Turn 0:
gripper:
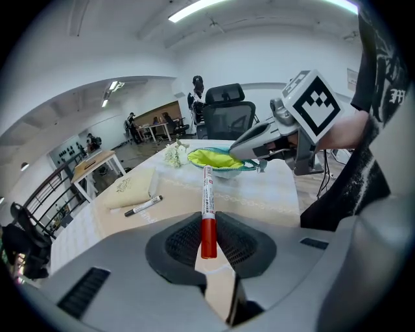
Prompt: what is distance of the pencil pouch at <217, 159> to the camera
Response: About 0.20 metres.

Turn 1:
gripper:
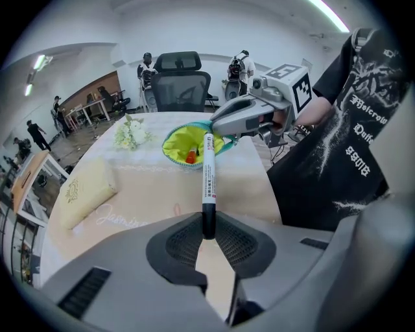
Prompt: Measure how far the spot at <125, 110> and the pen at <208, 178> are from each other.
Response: It comes to 3.95 metres.

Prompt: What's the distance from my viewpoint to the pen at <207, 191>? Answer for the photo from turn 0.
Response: 0.13 metres from the camera.

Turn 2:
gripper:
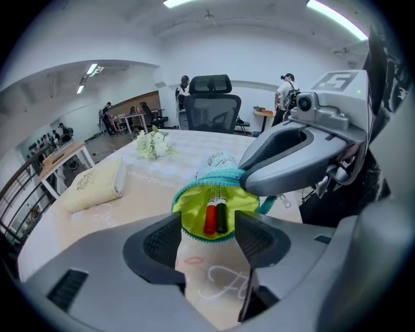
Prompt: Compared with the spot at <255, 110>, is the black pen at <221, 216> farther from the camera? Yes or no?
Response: no

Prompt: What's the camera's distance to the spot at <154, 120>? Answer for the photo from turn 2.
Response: Around 2.94 metres.

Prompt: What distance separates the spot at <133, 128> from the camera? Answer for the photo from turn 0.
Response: It's about 4.16 metres away.

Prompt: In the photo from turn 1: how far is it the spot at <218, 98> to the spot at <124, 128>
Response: Somewhere around 2.85 metres.

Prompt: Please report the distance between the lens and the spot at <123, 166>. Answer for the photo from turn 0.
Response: That's 2.56 metres.

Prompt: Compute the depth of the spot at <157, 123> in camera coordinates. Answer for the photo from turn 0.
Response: I'd estimate 3.76 metres.

